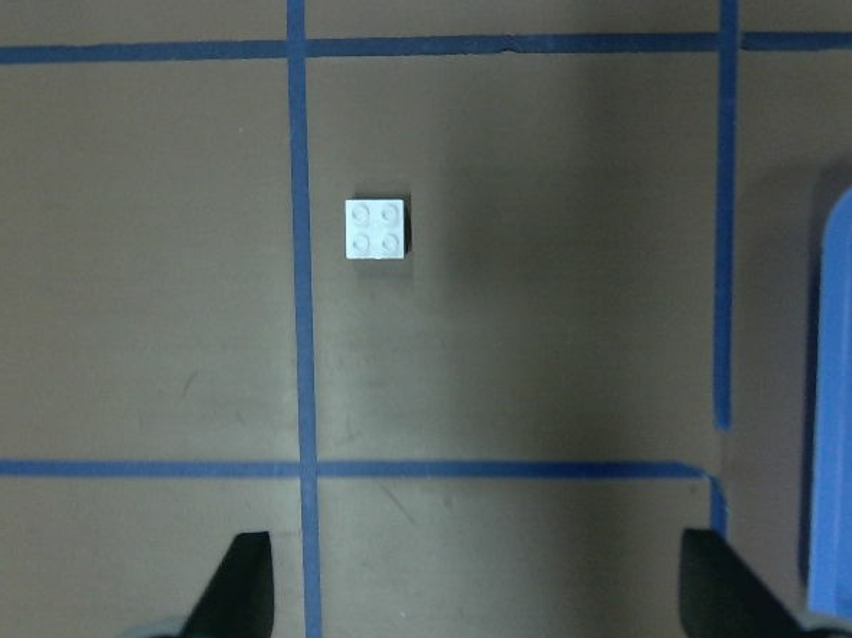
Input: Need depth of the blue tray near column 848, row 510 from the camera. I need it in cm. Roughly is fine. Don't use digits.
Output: thirty-nine centimetres
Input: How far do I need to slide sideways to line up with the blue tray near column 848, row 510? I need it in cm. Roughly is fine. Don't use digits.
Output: right: twenty-three centimetres
